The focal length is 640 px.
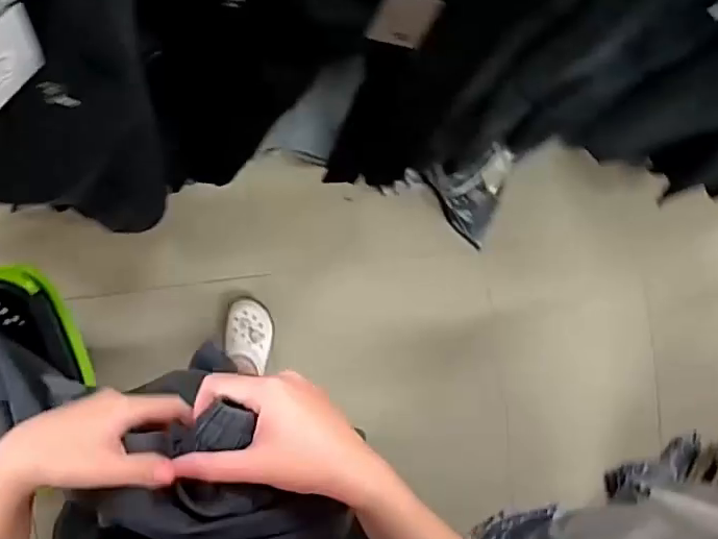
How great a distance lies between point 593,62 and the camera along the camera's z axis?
1.098m

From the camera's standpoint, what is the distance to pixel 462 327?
1536mm

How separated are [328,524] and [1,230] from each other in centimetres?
124.5

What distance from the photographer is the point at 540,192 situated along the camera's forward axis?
65.78 inches

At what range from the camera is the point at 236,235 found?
147.5 cm

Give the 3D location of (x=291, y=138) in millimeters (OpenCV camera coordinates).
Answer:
(-146, -296, 1439)

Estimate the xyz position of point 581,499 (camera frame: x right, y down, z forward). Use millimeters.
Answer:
(629, 584, 1572)

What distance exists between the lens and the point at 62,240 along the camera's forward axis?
1.391m

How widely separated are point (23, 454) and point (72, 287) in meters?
1.211

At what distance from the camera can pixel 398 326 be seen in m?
1.520

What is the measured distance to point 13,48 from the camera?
49.0cm

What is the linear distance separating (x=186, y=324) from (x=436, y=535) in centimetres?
121.6

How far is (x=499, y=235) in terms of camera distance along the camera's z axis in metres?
1.661

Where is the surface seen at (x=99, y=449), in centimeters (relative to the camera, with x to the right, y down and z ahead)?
(-14.9, 10.6, 34.2)

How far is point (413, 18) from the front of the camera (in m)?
0.708

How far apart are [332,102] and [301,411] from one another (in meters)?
1.035
